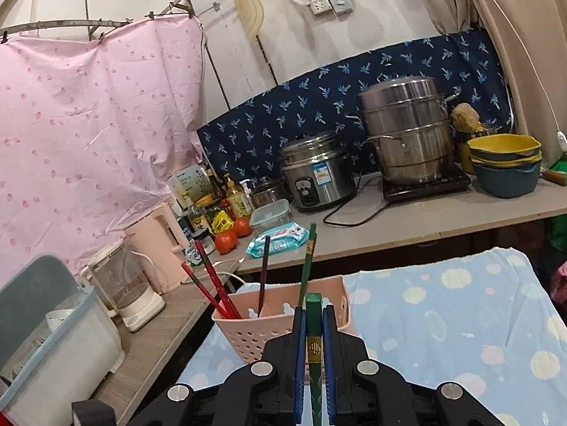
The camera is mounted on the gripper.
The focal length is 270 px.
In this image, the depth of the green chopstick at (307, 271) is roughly 0.347 m.
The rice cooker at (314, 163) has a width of 0.227 m.
